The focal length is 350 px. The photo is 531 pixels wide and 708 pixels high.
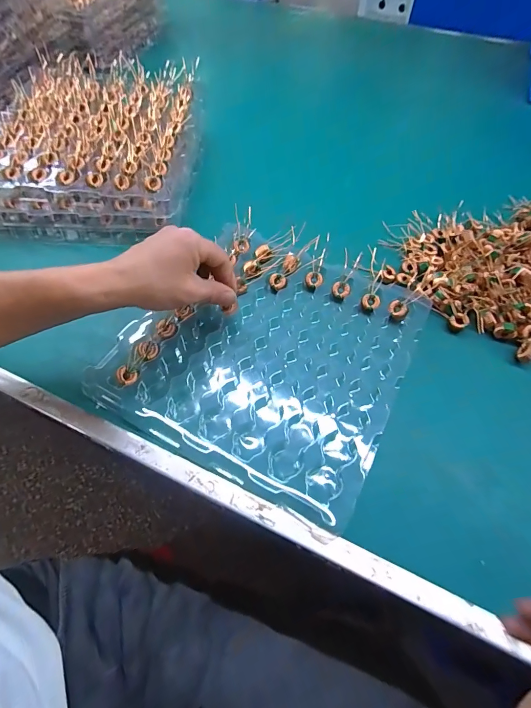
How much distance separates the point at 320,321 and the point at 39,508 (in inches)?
38.42

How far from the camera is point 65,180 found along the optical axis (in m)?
0.455

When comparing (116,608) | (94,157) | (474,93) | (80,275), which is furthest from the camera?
(474,93)

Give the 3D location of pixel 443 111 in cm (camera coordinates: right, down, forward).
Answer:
(47.1, -64.0, 93.6)

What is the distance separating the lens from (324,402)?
0.359 metres

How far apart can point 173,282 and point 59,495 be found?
3.042 feet

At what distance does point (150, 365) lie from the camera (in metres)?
0.369

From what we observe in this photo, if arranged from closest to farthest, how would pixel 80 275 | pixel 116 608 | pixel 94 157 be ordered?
pixel 80 275 < pixel 116 608 < pixel 94 157

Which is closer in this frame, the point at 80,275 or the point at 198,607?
the point at 80,275

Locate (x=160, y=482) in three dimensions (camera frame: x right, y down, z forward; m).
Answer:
(-0.291, 0.356, 0.983)

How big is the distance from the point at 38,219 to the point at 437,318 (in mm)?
530

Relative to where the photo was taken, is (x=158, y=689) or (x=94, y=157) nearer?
(x=158, y=689)

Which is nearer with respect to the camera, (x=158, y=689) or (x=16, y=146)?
(x=158, y=689)

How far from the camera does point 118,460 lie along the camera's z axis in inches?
39.60

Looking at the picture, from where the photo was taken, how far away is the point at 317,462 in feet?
1.061

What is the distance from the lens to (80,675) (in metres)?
0.293

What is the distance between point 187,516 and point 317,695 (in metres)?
0.689

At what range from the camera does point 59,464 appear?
1.008 m

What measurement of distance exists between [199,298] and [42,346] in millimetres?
195

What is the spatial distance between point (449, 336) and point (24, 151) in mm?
596

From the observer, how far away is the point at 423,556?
0.290 meters

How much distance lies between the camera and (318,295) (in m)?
0.433

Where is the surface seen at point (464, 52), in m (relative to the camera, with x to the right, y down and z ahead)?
(0.479, -0.727, 0.854)
